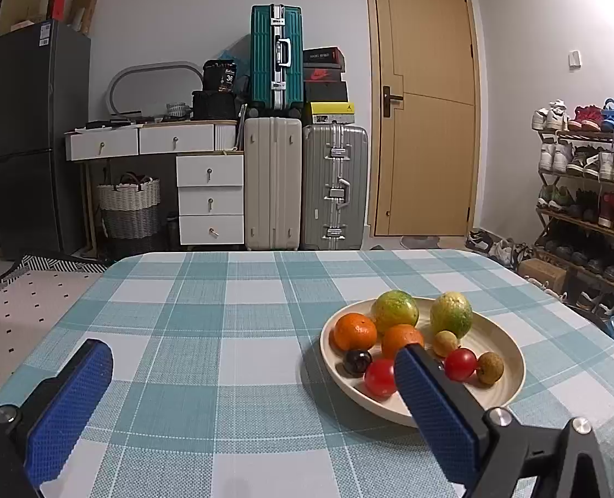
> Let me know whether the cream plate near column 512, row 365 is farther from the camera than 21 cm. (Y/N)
Y
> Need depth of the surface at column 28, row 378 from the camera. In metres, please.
0.23 m
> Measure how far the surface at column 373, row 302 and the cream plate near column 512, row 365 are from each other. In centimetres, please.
19 cm
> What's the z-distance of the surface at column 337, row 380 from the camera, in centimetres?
27 cm
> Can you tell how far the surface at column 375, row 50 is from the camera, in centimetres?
217 cm
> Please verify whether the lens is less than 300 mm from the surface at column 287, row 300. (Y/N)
N
